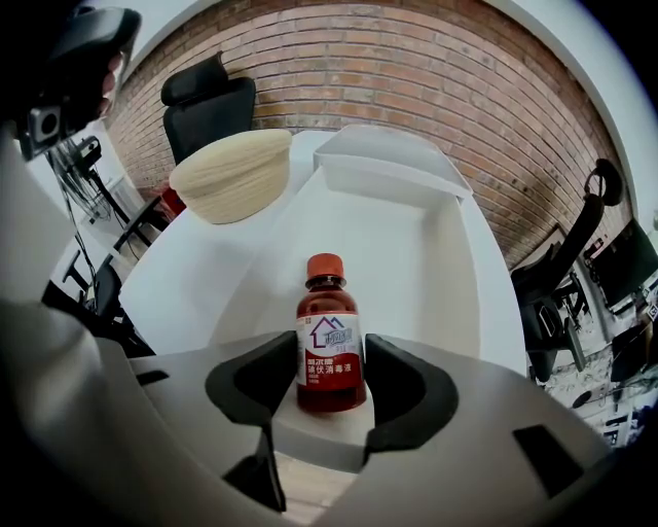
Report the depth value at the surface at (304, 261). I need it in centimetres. 16.2 centimeters
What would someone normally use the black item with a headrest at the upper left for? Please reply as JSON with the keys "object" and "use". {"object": "office chair", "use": "sitting on, usually while working at a desk"}
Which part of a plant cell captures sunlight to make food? The chloroplast
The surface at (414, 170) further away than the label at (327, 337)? yes
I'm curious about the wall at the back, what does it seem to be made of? It looks like it is made of reddish-brown bricks.
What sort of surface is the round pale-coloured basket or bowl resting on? A white tabletop
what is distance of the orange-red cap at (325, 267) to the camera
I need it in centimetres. 10.8 centimeters
